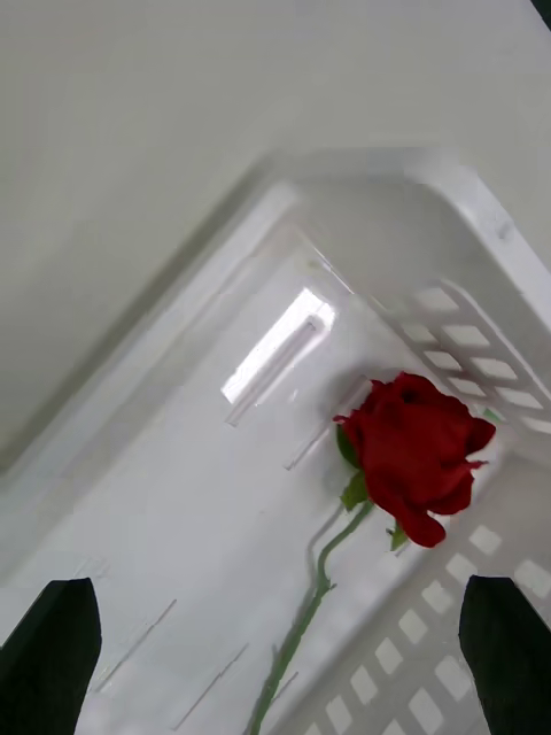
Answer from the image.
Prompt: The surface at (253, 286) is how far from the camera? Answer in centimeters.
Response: Somewhere near 24.7 cm.

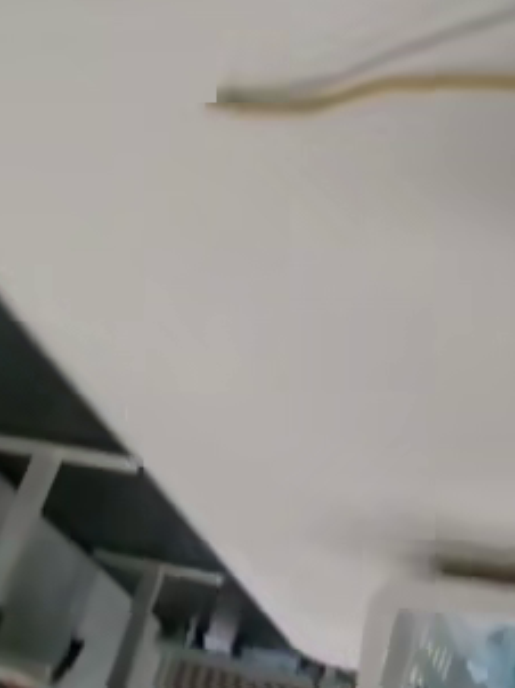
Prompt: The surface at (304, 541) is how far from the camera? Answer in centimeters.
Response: Somewhere near 64.8 cm.

